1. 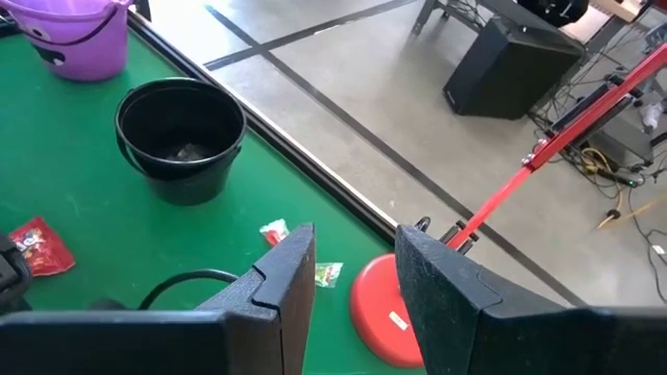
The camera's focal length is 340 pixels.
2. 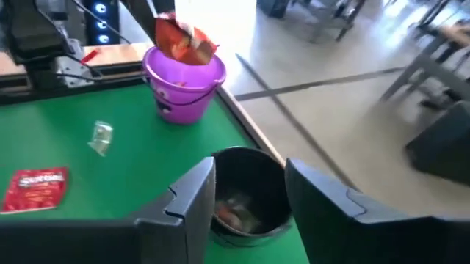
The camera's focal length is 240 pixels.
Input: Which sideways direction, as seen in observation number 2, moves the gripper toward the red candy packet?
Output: left
